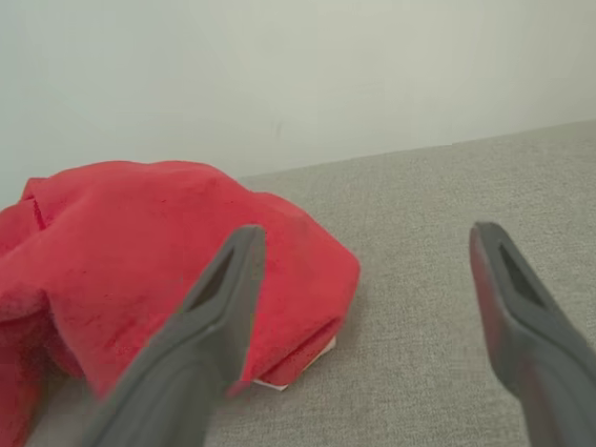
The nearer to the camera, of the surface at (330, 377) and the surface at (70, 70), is the surface at (330, 377).
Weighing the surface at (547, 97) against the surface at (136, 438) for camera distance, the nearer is the surface at (136, 438).
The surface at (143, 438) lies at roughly 6.8 cm from the camera.
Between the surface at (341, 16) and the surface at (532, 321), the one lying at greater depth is the surface at (341, 16).
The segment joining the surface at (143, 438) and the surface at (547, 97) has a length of 61.3 cm.
